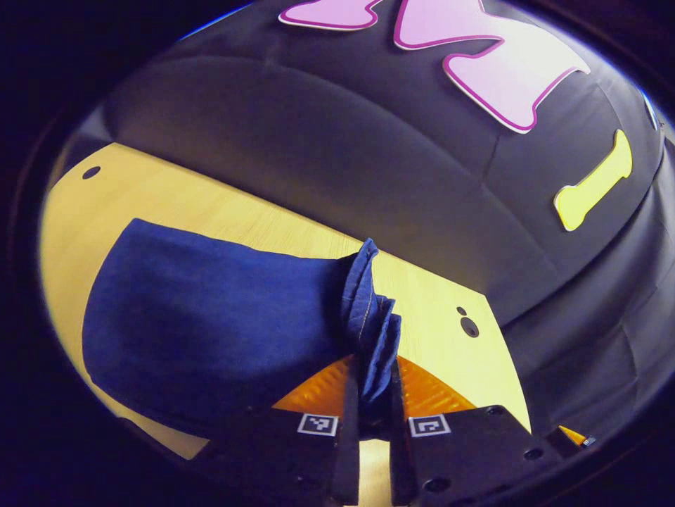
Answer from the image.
1. Work out how far the spot at (393,160) is from the camera's viewpoint. [cm] Answer in a sentence.
The spot at (393,160) sits 26.6 cm from the camera.
2. Estimate the distance between the camera and the spot at (211,339). [cm] Answer in a sentence.
The spot at (211,339) lies at roughly 14.0 cm from the camera.
3. How distant is the spot at (344,393) from the spot at (493,139) in cm? Answer in a sentence.
The actual distance between the spot at (493,139) and the spot at (344,393) is close to 33.5 cm.
4. Please tell me the depth of the spot at (325,155) as seen from the camera. [cm] Answer in a sentence.
Seen from the camera, the spot at (325,155) lies at a depth of 27.6 cm.
5. Looking at this photo, is the spot at (344,393) or the spot at (493,139) farther from where the picture was taken? Answer in a sentence.
Between the spot at (344,393) and the spot at (493,139), the more distant from the lens is the spot at (493,139).
6. Is the camera closer to the spot at (266,270) than to the spot at (349,163)?
yep
